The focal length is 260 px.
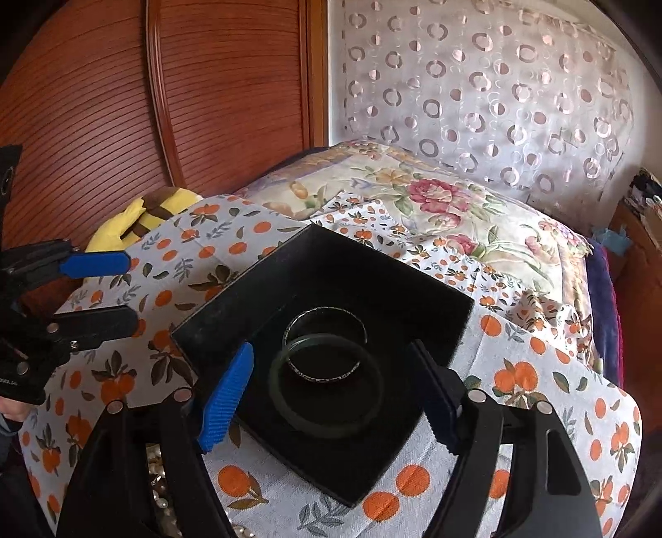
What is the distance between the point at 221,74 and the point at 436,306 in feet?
3.224

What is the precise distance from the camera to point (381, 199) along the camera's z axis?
2.833 feet

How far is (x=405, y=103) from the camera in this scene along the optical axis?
152.0cm

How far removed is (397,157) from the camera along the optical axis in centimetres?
113.1

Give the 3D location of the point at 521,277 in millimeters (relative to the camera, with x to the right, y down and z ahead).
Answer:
(555, -4, 587)

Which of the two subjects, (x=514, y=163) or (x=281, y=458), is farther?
(x=514, y=163)

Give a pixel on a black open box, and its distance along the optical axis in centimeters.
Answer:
[232,315], 15.3 centimeters

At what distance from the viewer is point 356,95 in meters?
1.674

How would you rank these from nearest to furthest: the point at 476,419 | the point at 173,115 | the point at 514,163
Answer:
1. the point at 476,419
2. the point at 173,115
3. the point at 514,163

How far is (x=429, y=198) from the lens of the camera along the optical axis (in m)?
0.886

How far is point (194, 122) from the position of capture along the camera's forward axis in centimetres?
64.9

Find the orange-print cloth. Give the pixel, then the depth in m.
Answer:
[517,373], 0.149 m

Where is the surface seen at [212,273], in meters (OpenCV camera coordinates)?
(-0.117, -0.006, 0.235)

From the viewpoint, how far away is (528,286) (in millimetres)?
564

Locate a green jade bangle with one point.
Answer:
(331,431)

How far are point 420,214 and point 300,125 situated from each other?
0.737 m

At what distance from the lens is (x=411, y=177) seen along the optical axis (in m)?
1.014

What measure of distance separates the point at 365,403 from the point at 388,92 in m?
2.084

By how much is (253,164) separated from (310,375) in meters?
1.029

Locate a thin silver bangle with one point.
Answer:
(327,309)

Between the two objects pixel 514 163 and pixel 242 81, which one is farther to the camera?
pixel 514 163
